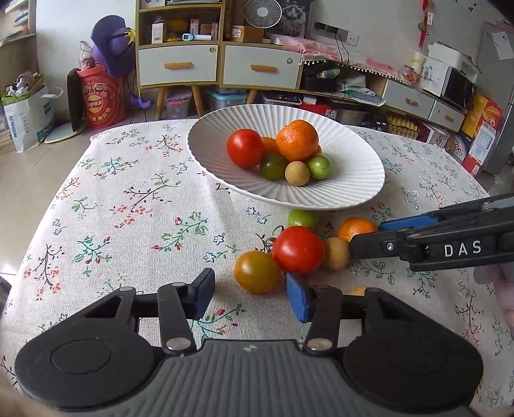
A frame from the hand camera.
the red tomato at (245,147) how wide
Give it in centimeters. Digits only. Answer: 3.3
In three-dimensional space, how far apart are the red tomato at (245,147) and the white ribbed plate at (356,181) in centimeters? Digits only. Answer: 11.2
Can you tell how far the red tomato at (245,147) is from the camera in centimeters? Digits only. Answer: 20.6
